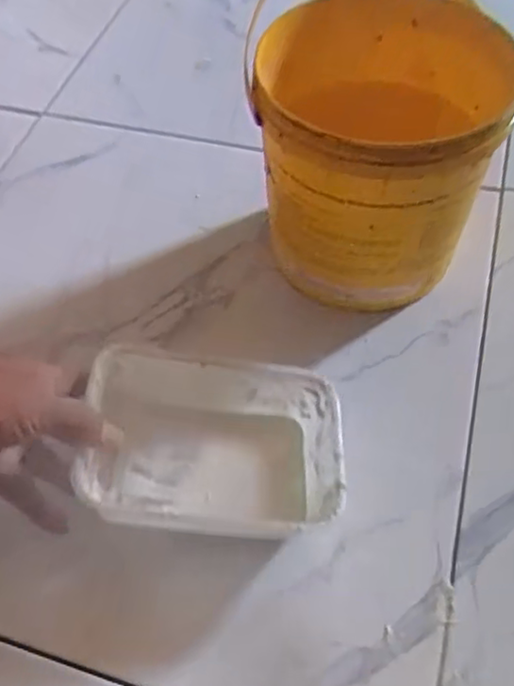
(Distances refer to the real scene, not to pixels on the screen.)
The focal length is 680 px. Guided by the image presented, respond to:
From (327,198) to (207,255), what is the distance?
161 millimetres

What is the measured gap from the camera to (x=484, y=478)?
1.630 ft

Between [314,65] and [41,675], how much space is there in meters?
0.501

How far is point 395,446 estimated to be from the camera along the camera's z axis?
510mm

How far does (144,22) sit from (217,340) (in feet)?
1.572

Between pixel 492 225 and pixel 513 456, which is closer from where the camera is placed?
pixel 513 456

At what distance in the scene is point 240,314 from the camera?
59.8 centimetres

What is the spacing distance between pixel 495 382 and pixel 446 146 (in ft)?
0.677

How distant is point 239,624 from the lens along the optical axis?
1.458 ft

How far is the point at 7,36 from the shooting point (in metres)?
0.815

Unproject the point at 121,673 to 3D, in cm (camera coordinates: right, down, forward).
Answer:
(-8.6, 20.8, 43.2)

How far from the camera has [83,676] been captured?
1.423 ft

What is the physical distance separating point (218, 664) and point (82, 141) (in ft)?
1.746

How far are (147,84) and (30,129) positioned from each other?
224mm

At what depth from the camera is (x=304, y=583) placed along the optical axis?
0.461 meters

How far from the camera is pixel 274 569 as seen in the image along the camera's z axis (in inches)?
18.22

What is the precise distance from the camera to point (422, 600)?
0.454m

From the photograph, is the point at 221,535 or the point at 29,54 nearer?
the point at 221,535

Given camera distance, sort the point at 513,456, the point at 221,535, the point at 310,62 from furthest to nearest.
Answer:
the point at 310,62
the point at 513,456
the point at 221,535

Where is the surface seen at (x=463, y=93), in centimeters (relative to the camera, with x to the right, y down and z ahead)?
(17.9, -21.6, 58.7)

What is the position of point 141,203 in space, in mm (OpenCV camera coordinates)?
(-135, -164, 788)

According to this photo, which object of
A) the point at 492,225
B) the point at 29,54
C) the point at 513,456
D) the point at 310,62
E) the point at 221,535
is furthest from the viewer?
the point at 29,54
